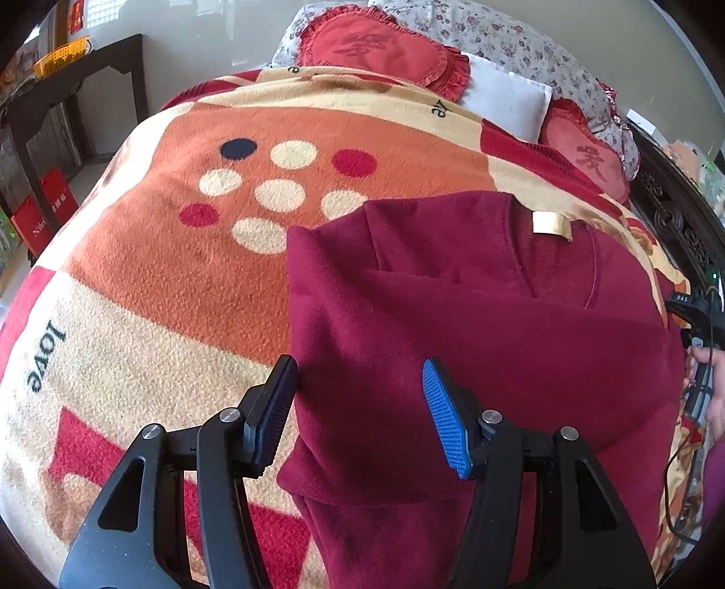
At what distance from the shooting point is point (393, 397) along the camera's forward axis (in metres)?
0.122

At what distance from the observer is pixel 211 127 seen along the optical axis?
0.218 meters

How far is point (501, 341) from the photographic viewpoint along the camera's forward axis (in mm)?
147

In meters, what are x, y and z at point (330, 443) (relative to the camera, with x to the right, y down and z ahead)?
(-0.012, 0.065, 0.111)

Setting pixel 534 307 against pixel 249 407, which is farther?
pixel 534 307

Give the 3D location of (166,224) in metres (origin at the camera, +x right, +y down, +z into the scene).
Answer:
(-0.143, -0.054, 0.167)

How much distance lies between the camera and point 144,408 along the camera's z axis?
0.114 metres

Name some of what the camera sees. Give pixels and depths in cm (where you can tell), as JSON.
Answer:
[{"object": "white pillow", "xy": [503, 104], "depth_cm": 50.3}, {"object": "patterned fleece blanket", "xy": [181, 271], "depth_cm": 15.5}, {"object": "maroon sweater", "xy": [476, 326], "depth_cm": 15.1}, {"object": "dark side table", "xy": [68, 86]}, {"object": "gold neck label", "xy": [550, 224], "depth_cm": 18.6}]

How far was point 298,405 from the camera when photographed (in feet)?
0.400

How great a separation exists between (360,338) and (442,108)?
1.011 feet

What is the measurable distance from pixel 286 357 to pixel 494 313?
12.2 centimetres

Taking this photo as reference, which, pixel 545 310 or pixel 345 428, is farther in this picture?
pixel 545 310

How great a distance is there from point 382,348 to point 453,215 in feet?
0.374

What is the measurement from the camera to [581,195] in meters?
0.266

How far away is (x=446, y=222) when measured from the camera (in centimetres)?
18.5

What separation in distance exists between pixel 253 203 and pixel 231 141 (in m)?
0.082

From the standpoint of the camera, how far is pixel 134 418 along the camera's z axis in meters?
0.109

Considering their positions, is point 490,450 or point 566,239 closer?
point 490,450
